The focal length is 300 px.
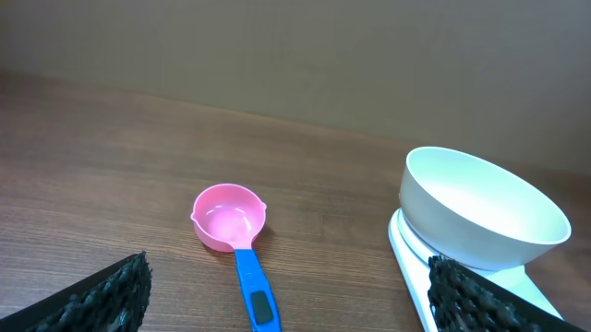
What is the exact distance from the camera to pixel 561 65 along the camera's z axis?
57.3 cm

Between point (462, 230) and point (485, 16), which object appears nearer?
point (462, 230)

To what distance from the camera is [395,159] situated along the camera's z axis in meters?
0.578

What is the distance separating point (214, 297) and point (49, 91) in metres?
0.500

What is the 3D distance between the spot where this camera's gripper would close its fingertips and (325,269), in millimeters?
236

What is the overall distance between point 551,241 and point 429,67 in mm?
390

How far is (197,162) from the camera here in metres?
0.430

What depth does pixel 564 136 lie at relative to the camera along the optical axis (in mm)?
655

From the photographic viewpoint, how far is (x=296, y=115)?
2.046 feet

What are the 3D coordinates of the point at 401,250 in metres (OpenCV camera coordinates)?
(0.118, 0.094, 0.335)

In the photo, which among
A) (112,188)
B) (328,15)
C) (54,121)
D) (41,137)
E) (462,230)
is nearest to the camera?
(462,230)

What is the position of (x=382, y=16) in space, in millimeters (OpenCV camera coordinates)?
(153, -265, 524)

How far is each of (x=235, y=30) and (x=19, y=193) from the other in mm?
396

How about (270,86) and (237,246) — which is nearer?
(237,246)

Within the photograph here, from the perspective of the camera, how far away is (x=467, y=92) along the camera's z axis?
601 millimetres

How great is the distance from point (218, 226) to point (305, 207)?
120mm

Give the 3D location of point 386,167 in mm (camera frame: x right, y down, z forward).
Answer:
(163, 1, 540)

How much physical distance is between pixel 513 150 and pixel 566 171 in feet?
0.529

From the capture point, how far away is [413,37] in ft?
1.783

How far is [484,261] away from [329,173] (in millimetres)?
248

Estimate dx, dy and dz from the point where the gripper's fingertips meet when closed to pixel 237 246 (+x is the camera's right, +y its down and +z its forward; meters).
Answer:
(-0.054, 0.042, 0.189)

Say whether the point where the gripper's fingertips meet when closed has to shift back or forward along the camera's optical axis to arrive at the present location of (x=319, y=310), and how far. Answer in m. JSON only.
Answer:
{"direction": "forward", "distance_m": 0.181}

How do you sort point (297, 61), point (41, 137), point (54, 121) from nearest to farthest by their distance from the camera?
point (41, 137) < point (54, 121) < point (297, 61)

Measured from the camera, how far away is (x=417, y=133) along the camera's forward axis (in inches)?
25.53

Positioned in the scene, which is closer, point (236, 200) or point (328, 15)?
point (236, 200)

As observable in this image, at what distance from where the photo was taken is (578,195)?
0.610 meters

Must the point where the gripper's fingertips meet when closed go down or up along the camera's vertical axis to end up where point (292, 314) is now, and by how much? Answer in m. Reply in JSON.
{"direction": "down", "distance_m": 0.099}
